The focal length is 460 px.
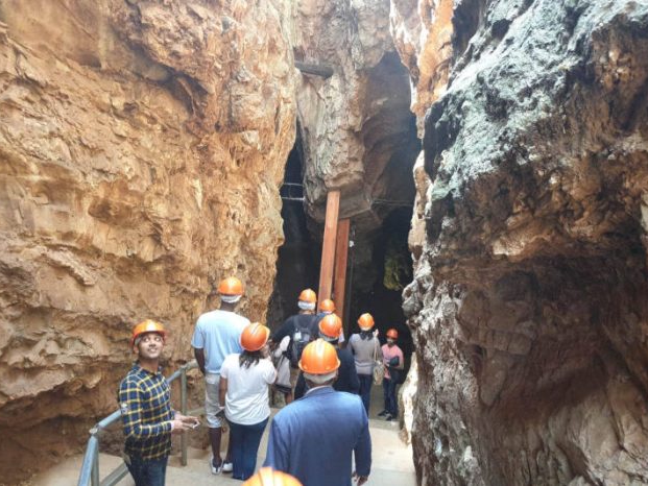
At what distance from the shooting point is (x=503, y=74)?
2.14m

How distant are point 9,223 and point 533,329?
12.1 ft

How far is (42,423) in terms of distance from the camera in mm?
3884

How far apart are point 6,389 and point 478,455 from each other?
3296 millimetres

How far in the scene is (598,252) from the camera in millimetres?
2034

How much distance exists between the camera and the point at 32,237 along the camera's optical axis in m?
3.65

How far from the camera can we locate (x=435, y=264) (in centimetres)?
279

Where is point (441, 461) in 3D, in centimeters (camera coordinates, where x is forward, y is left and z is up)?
(356, -92, -170)

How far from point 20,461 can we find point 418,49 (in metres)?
7.41

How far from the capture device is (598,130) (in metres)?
1.77

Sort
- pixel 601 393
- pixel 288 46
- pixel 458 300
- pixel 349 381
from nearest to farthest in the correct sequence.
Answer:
1. pixel 601 393
2. pixel 458 300
3. pixel 349 381
4. pixel 288 46

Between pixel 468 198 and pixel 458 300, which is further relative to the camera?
pixel 458 300

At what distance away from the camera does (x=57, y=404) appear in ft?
12.9

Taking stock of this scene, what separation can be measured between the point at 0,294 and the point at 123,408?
1597 mm

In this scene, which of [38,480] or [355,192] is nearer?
[38,480]

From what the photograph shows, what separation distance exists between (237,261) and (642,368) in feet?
18.9

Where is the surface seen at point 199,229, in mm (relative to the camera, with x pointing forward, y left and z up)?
(5824, 1547, 163)

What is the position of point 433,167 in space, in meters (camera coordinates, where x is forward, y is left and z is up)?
(3.58, -0.86, 0.59)

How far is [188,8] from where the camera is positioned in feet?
15.7

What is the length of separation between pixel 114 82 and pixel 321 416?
3989 millimetres

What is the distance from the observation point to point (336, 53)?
12.1 meters

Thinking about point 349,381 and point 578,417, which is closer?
point 578,417

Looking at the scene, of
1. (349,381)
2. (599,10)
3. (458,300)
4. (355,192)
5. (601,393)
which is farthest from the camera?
(355,192)
